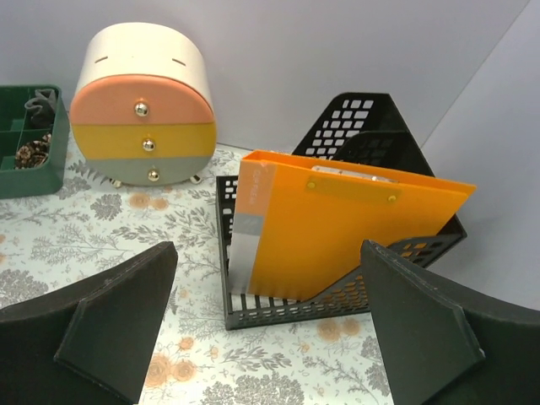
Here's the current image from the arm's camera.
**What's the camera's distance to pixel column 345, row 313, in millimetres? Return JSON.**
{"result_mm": 572}

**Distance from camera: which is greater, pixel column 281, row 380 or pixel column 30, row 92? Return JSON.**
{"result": "pixel column 30, row 92"}

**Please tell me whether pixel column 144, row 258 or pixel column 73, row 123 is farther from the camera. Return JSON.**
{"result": "pixel column 73, row 123"}

